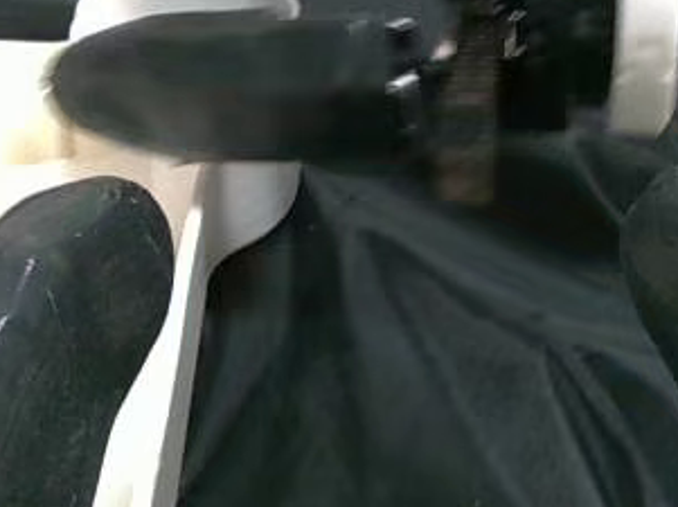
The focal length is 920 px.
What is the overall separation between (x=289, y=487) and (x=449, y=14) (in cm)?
9.1

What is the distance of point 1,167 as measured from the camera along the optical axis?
206 millimetres

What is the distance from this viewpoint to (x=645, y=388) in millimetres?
192

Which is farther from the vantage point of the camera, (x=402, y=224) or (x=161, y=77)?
(x=402, y=224)

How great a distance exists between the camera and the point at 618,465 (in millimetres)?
183

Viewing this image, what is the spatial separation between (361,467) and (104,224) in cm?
10.3

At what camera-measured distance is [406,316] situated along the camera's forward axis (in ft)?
0.66

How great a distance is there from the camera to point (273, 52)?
0.15m

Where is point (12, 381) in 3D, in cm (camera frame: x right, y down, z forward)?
(-2.3, 0.9, 6.4)

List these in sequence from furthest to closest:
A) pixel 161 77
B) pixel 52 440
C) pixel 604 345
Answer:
pixel 604 345, pixel 161 77, pixel 52 440

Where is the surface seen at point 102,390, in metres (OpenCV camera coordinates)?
(-0.021, 0.012, 0.081)

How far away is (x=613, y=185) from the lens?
0.24 metres

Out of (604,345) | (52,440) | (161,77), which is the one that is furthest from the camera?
(604,345)

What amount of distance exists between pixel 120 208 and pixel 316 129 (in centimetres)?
6.6

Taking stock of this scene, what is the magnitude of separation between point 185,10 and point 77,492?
4.83 inches

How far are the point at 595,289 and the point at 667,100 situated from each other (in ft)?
0.24

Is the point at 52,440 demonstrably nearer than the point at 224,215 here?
Yes

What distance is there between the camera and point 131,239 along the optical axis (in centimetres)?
9.1

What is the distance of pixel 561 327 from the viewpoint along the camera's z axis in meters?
0.21

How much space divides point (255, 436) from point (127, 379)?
0.09 m

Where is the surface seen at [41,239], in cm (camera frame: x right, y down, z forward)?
(-2.5, -0.1, 7.7)

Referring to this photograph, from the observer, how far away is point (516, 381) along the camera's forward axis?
0.635 feet
